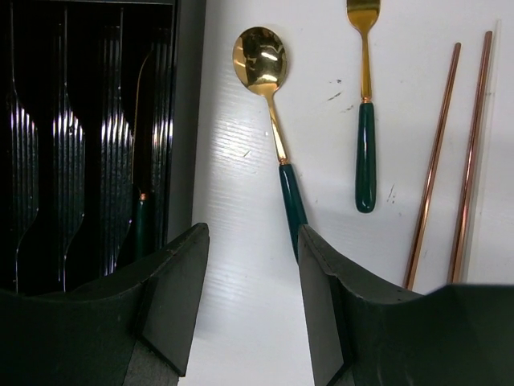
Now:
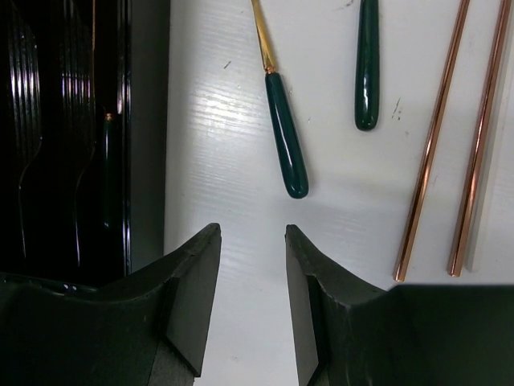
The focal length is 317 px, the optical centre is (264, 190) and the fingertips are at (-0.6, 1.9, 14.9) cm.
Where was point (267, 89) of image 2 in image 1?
[280, 176]
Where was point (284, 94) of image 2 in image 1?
[295, 181]
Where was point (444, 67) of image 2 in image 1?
[430, 162]
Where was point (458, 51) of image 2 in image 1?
[441, 148]
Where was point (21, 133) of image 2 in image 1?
[63, 206]
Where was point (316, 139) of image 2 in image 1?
[323, 218]
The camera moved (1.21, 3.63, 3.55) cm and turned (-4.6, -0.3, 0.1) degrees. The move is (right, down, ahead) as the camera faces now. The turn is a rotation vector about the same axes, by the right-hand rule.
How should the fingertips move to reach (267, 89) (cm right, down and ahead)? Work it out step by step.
Match in image 1: (280, 176)
Lens distortion: small
Corrected for the turn = (280, 176) rotated by (4.6, 0.3, -0.1) degrees = (282, 150)
Shift in y = 150 - 89 = 61 px
Pixels from centre = 150 - 190 = -40 px
Depth = (focal length · move down - pixels from centre · move ahead) / shift = (317 · 3.63 - (-40) · 3.55) / 61 = (1150.71 - (-142)) / 61 = 1292.71 / 61 = 21.2 cm
Right of the camera = (x - centre x) · depth / focal length = (267 - 264) · 21.2 / 317 = 0.2 cm
Down from the camera = (y - centre y) · depth / focal length = (89 - 190) · 21.2 / 317 = -6.8 cm
From the fingertips = (right, down, depth) - fingertips = (0.2, -6.8, 21.2) - (-0.6, 1.9, 14.9) = (0.8, -8.7, 6.3) cm
Between the fingers? no
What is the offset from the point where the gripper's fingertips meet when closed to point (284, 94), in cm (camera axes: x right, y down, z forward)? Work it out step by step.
Match in image 1: (295, 181)
Lens distortion: small
Corrected for the turn = (295, 181) rotated by (4.6, 0.3, -0.1) degrees = (297, 155)
Shift in y = 155 - 94 = 61 px
Pixels from centre = 155 - 190 = -35 px
Depth = (focal length · move down - pixels from centre · move ahead) / shift = (317 · 3.63 - (-35) · 3.55) / 61 = (1150.71 - (-124.25)) / 61 = 1274.96 / 61 = 20.9 cm
Right of the camera = (x - centre x) · depth / focal length = (284 - 264) · 20.9 / 317 = 1.3 cm
Down from the camera = (y - centre y) · depth / focal length = (94 - 190) · 20.9 / 317 = -6.3 cm
From the fingertips = (right, down, depth) - fingertips = (1.3, -6.3, 20.9) - (-0.6, 1.9, 14.9) = (1.9, -8.2, 6.0) cm
Between the fingers? no
